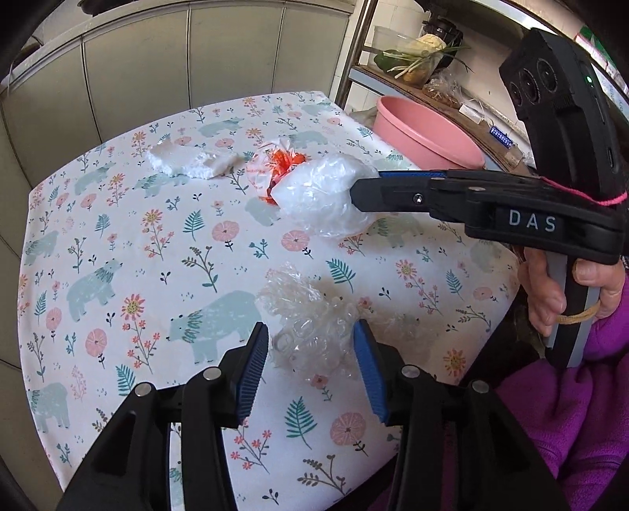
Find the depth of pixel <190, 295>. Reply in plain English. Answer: Close to 15.2 cm.
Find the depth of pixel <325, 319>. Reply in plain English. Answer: Close to 14.2 cm.
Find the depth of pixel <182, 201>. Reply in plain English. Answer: Close to 19.4 cm.
